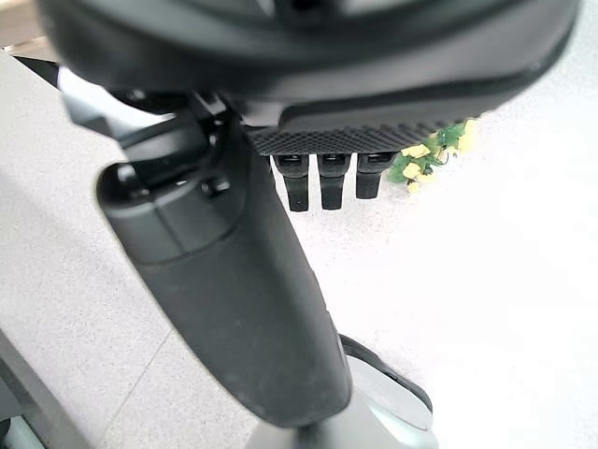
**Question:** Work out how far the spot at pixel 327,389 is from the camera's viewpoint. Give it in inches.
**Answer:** It's roughly 3.0 in from the lens.

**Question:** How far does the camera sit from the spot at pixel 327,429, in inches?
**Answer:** Depth: 3.3 in.

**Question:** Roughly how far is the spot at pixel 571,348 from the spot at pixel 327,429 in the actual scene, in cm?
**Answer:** Roughly 44.8 cm.

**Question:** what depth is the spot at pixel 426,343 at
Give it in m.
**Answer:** It's 0.395 m away.

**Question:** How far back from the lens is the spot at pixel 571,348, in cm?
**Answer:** About 35.4 cm.

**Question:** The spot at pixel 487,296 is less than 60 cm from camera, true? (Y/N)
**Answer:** Y

